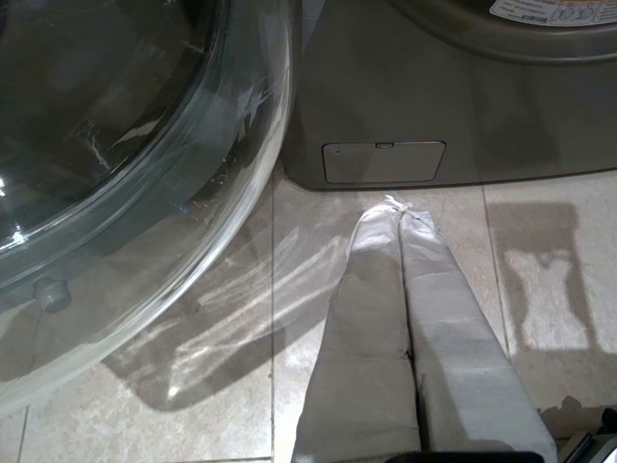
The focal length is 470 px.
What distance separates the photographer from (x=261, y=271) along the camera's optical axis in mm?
705

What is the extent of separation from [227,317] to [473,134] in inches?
16.50

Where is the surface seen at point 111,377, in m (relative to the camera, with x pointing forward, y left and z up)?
(0.667, 0.269, -0.202)

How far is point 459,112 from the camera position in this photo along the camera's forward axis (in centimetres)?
54.2

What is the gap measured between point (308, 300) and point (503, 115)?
1.183 ft

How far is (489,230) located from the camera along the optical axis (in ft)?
2.298

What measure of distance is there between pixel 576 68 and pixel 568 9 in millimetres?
61

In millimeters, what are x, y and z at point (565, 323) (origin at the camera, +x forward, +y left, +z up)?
(640, -369, -132)

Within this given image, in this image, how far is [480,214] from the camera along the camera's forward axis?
71.1 cm

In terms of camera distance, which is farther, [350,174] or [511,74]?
[350,174]

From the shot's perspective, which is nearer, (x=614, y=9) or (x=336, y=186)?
(x=614, y=9)

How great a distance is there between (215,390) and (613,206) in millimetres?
659

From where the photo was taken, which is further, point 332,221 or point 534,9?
point 332,221

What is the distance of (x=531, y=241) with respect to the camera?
2.257 ft

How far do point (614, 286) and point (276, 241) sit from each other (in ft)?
1.667

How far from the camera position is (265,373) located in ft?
2.137

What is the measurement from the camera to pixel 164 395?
0.653 m

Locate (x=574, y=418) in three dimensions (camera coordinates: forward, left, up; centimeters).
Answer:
(59.4, -35.9, -25.3)

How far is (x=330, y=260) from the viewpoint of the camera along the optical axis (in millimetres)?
703

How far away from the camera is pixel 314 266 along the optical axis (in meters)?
0.702

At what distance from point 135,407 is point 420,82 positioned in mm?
551
